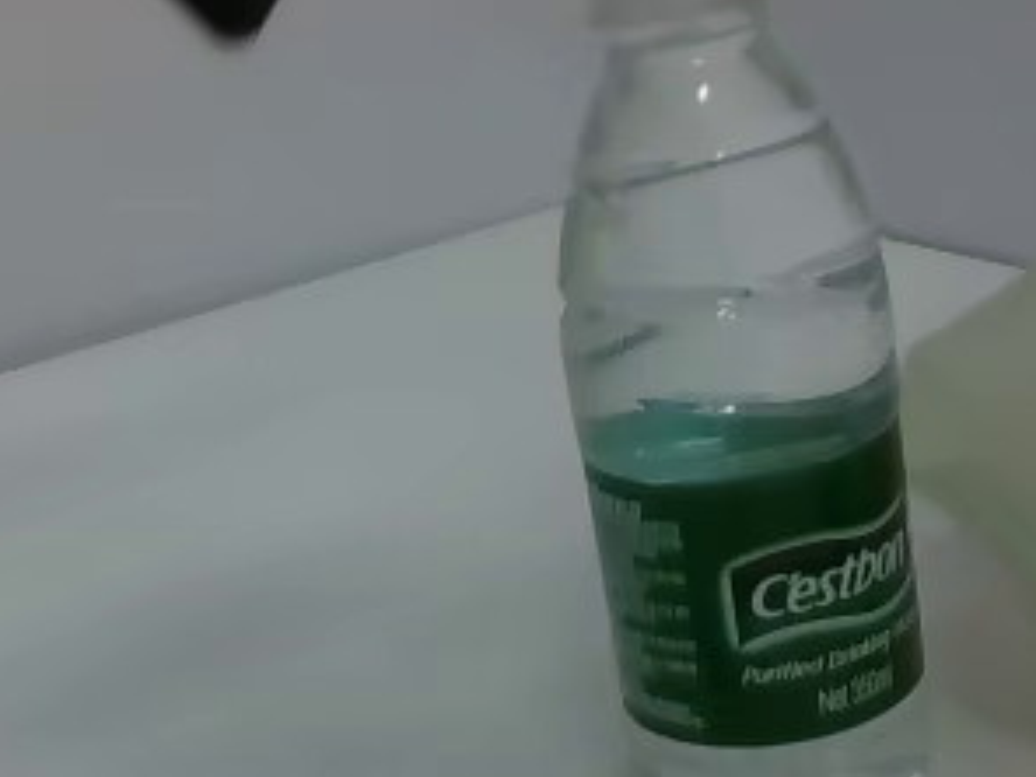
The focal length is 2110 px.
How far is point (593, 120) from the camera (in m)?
0.378
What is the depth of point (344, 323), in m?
0.840
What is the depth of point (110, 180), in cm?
86.3
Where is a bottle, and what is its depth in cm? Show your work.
Pixel: (729, 330)
Opposite edges: (572, 391), (895, 351)
Apparent span = √((895 - 572)² + (391 - 351)²) = 325 px
Physical span ≈ 5.9 cm
Depth = focal length · physical span / apparent span = 2110 · 5.9 / 325 = 38.3 cm
